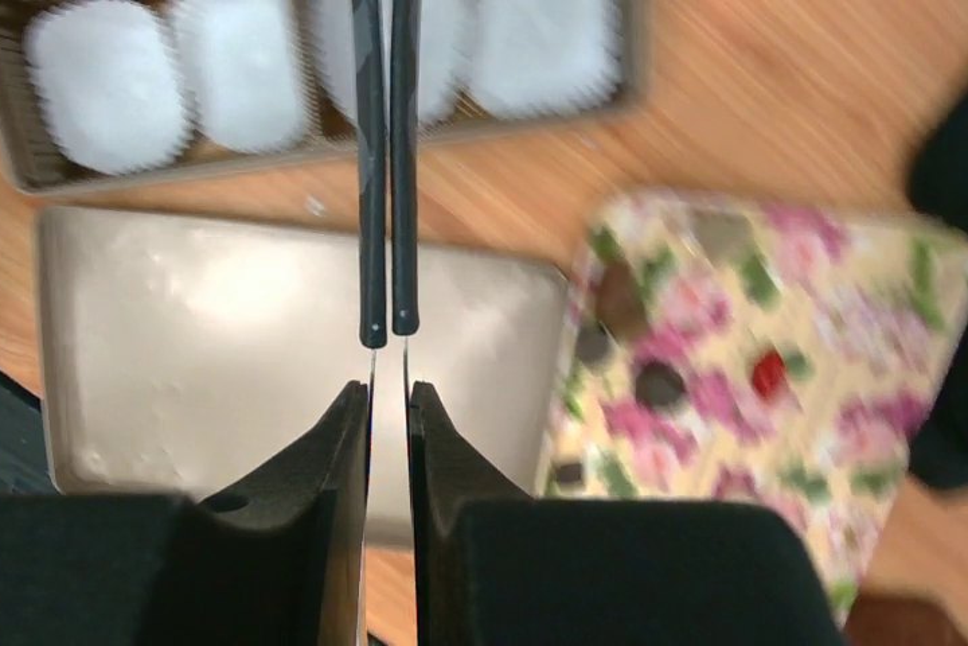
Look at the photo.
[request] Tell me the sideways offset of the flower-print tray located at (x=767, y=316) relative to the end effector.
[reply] 21.3 cm to the right.
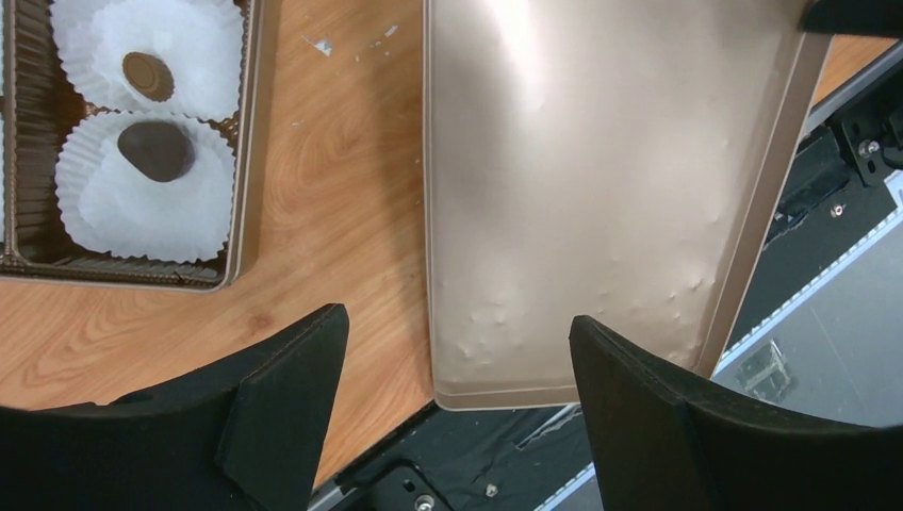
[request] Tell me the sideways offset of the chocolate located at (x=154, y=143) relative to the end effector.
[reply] 16.5 cm to the left.
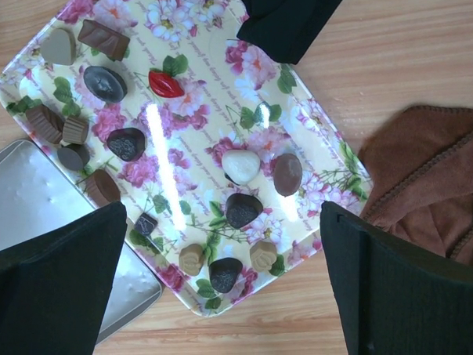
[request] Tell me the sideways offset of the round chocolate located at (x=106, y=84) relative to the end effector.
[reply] 10.2 cm to the left.
